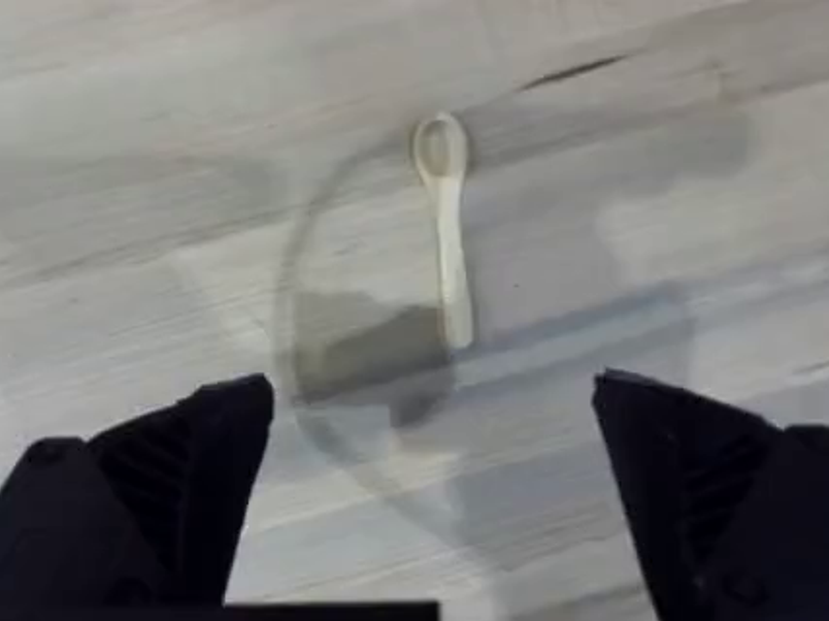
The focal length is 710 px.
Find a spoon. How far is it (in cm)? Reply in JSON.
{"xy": [439, 138], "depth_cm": 33.1}
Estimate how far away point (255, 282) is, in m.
0.339
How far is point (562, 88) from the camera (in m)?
0.334
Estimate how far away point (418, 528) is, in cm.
36.3
